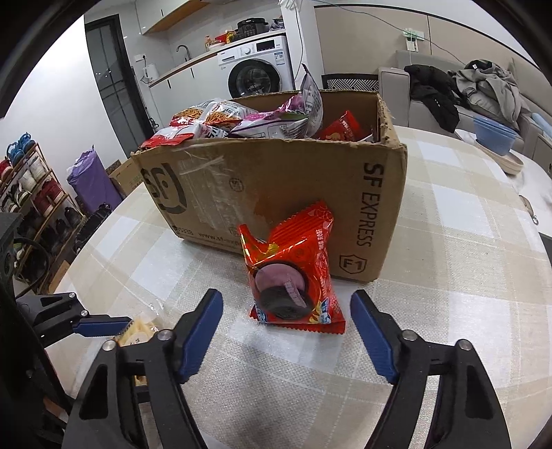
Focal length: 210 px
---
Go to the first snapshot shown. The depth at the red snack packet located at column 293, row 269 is 10.7 cm.
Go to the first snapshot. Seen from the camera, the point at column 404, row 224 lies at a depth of 18.2 cm.
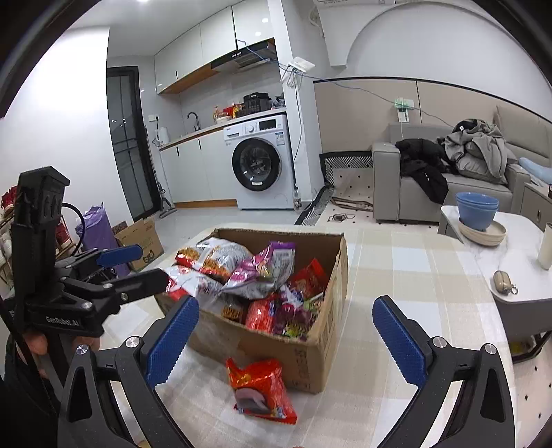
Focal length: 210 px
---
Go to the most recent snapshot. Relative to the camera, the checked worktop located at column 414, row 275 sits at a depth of 31.4 cm.
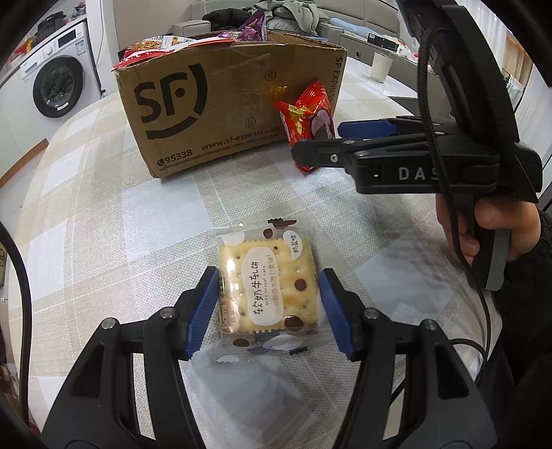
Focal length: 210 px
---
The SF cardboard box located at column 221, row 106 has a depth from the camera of 16.2 cm.
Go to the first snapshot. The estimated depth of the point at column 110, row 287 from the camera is 18.3 cm.
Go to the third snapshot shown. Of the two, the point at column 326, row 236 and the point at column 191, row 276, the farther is the point at column 326, row 236.
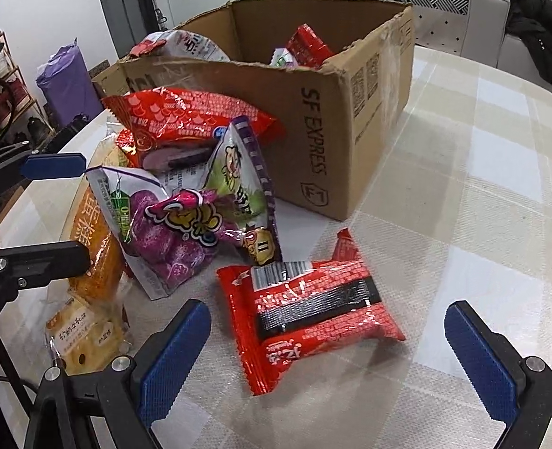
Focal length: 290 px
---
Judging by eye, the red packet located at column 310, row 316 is 12.2 cm from the camera.
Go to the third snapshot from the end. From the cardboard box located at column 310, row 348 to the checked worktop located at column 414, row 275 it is 27.4 cm.
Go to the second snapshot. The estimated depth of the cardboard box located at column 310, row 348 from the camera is 13.1 cm.
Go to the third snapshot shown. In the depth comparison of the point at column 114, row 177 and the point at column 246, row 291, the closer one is the point at column 246, row 291.
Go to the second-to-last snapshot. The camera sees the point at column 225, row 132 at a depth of 18.6 cm.
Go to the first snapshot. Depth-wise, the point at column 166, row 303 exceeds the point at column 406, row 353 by 10.1 cm.
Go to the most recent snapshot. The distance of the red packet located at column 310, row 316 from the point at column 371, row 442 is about 7.2 cm.
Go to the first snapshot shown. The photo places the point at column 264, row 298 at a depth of 12.0 cm.
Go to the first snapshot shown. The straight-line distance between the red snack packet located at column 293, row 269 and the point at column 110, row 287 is 23.0 cm.
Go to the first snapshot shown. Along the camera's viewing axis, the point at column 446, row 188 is 20.9 cm out.
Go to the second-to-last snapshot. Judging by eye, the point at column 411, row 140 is 8.5 cm from the camera.
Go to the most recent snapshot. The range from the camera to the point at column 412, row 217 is 17.3 cm.
